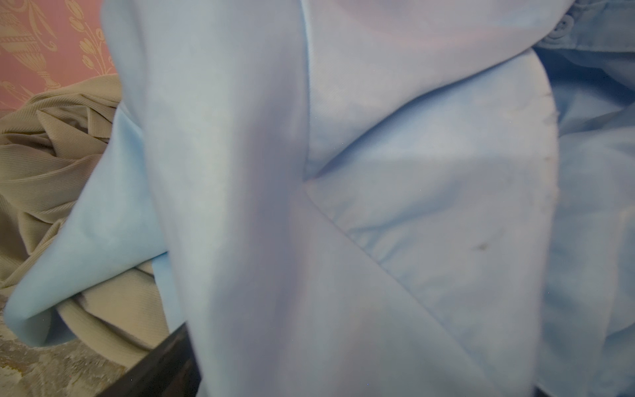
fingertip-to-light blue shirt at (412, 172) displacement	3 cm right, 6 cm up, 1 cm forward
